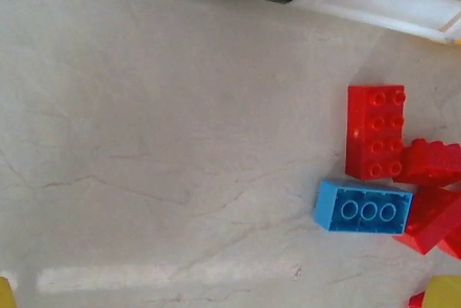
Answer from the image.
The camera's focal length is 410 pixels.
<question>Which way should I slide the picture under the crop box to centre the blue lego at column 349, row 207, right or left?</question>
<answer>Left.</answer>
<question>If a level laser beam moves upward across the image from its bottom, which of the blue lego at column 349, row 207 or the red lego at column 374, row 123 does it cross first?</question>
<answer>The blue lego.</answer>
